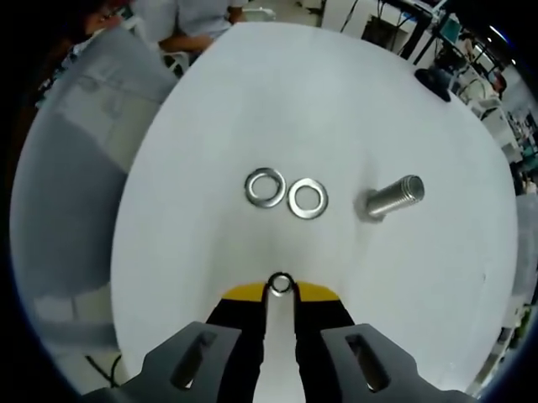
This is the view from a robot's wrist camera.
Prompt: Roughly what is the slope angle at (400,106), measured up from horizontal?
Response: ~0°.

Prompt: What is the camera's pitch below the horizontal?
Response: ~76°.

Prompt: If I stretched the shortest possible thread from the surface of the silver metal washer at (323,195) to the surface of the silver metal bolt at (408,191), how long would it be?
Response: ~30 mm.

